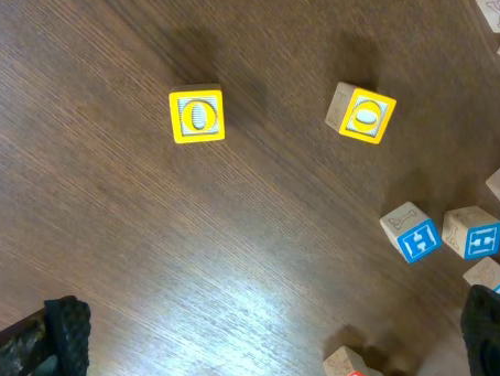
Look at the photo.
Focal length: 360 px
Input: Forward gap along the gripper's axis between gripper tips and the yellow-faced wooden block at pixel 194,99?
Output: About 14 cm, forward only.
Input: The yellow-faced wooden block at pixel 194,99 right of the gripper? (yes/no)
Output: No
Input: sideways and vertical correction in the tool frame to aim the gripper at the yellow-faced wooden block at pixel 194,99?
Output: You'd move 4 cm left and 3 cm up.
